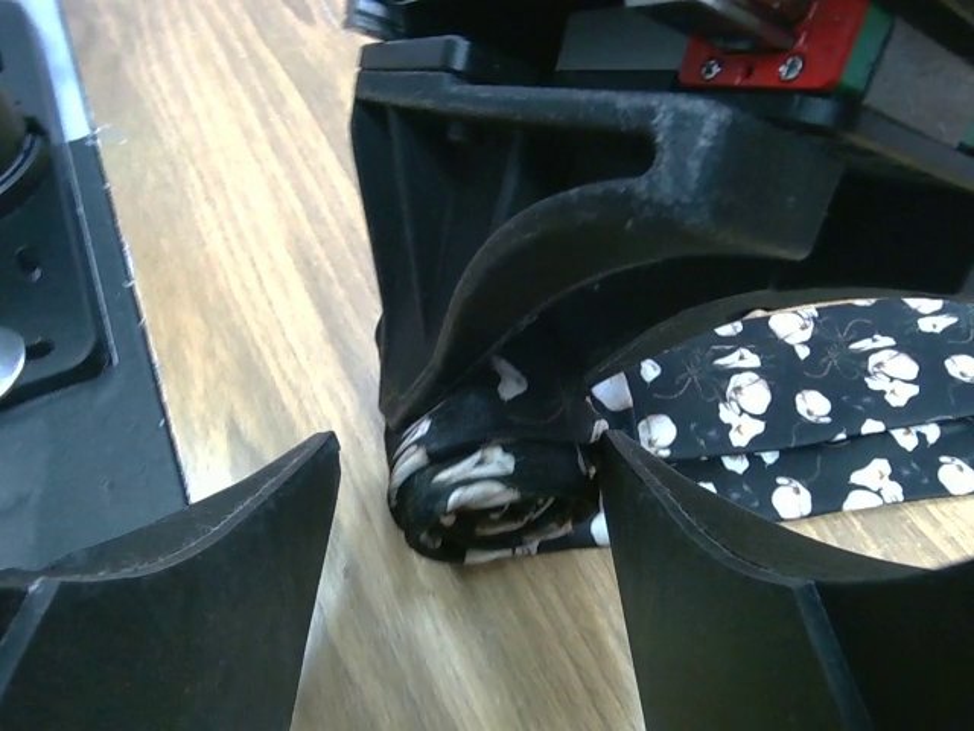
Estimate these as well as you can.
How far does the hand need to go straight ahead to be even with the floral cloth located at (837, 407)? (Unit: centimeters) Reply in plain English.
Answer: The approach-axis offset between the TCP and the floral cloth is 3 cm.
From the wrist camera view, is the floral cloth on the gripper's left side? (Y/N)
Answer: N
